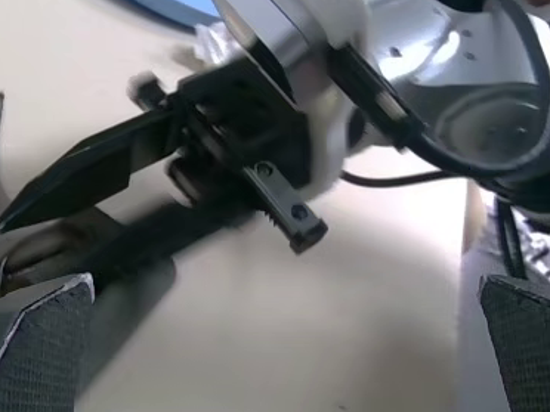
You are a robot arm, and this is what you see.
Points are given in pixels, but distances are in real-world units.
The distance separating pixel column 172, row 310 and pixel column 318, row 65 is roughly 135 millimeters.
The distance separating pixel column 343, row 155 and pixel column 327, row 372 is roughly 115 millimeters.
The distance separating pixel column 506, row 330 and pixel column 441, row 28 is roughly 184 millimeters.
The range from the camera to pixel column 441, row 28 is 253 millimeters.
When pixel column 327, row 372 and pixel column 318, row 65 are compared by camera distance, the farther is pixel column 327, row 372.
